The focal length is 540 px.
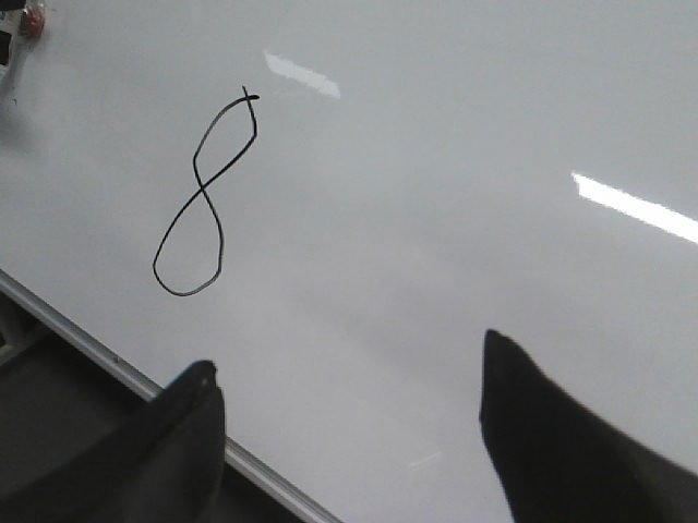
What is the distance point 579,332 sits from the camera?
31.7 centimetres

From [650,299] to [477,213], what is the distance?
107 mm

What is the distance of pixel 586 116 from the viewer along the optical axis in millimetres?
313

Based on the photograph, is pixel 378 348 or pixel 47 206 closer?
pixel 378 348

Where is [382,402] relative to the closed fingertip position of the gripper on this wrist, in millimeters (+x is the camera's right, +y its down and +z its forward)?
(22, 74, 255)

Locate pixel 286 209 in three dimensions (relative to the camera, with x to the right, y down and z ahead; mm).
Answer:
(-44, -29, 398)

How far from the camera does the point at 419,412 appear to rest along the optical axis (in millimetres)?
360

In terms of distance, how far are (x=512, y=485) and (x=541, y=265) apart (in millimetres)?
243

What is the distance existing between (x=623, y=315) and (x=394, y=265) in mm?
139

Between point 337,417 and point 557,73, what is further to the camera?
point 337,417

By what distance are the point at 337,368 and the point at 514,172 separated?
0.180m

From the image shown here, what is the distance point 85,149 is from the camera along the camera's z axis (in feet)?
1.547

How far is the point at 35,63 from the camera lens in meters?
0.488

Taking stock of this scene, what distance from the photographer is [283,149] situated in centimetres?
39.7

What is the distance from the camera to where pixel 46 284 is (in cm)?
49.9

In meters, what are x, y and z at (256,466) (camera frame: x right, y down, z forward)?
(-0.070, 0.173, 0.428)

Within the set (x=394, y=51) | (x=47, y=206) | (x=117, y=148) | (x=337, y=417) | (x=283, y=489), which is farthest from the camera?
(x=47, y=206)

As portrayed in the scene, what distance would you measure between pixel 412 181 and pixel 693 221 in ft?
0.523

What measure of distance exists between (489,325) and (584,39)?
17.7 cm

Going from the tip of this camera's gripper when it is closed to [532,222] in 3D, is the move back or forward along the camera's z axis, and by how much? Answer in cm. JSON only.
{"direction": "forward", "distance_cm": 21.0}

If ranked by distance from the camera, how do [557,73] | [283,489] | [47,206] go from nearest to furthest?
[557,73] → [283,489] → [47,206]

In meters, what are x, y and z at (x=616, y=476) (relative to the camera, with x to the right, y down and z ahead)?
(0.035, 0.029, 0.069)

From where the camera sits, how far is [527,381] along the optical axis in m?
0.097

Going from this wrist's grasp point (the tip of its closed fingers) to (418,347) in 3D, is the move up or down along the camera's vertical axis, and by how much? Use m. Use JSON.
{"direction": "down", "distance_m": 0.034}

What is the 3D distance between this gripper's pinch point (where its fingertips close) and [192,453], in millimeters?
37

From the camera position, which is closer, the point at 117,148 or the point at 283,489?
the point at 283,489

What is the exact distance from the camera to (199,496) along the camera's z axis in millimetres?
98
